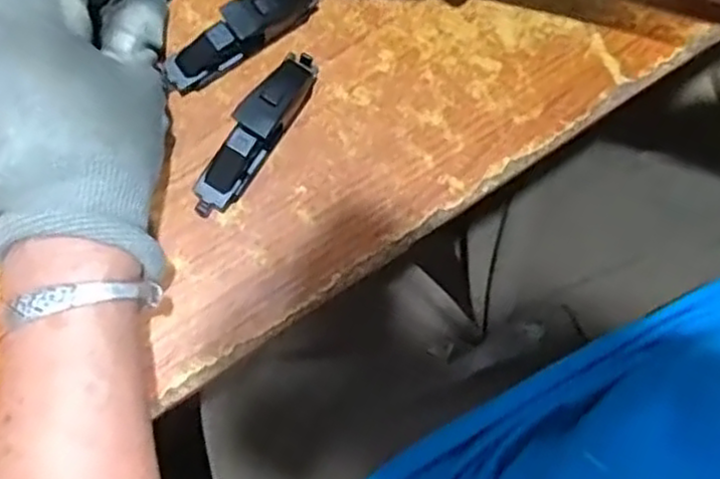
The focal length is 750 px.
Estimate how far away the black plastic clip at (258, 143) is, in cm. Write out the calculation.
Opposite edges: (309, 55), (197, 213)
Actual size ≈ 8.3 cm
Size in pixels = √((309 − 197)² + (213 − 55)²) = 194 px
Distance from the camera = focal length × actual size / size in pixels = 750 × 8.3 / 194 = 32.1 cm
